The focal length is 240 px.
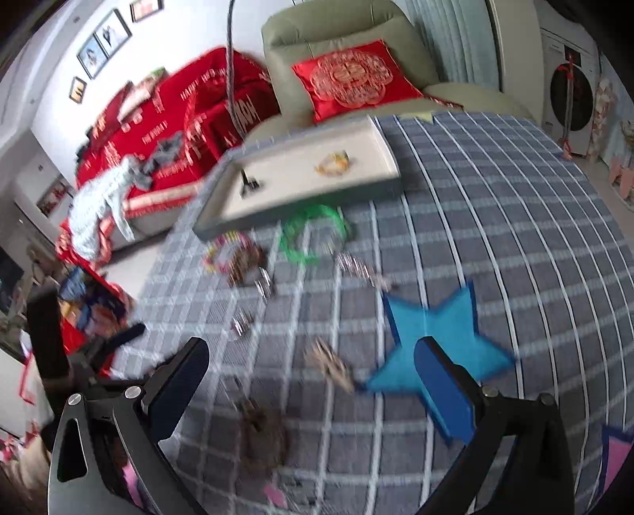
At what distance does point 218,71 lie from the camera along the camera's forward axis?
103.2cm

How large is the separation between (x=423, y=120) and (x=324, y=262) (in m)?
0.371

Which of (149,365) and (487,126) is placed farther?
(487,126)

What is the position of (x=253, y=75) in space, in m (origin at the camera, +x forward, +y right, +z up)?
(1.106, -0.350, 1.194)

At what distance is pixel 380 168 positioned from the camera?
0.312 metres

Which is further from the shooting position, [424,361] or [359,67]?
[359,67]

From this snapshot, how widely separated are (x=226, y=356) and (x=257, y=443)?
0.307 ft

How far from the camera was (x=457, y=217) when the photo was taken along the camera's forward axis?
0.744ft

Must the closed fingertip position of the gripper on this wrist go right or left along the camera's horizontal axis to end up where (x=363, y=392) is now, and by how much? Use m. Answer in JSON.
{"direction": "right", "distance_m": 0.040}

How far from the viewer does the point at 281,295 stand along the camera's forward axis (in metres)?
0.247

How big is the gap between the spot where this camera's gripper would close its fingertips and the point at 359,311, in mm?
90

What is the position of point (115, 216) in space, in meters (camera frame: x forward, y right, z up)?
(1.155, -1.237, 0.344)

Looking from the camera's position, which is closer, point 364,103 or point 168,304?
point 168,304

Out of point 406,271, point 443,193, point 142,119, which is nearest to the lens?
point 406,271

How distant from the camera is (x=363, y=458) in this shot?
13.7 centimetres

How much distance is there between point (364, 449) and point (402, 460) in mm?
30

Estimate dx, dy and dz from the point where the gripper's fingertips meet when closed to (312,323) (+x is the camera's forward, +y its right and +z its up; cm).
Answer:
(8.8, 0.1, -1.1)

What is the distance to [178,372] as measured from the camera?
0.252 ft

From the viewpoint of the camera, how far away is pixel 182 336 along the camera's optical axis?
0.853 feet

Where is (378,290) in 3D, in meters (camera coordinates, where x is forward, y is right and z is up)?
(0.214, 0.061, -0.018)

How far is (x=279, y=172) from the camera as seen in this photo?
388 millimetres

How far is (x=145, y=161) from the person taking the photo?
1.453m

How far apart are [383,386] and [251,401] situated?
0.115 m

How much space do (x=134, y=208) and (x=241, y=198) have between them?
1236 millimetres

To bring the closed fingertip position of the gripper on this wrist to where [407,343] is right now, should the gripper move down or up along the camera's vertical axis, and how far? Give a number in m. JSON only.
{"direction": "down", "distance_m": 0.022}

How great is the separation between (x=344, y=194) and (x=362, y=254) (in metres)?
0.077

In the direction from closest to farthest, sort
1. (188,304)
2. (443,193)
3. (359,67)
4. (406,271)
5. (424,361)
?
(424,361)
(406,271)
(443,193)
(188,304)
(359,67)
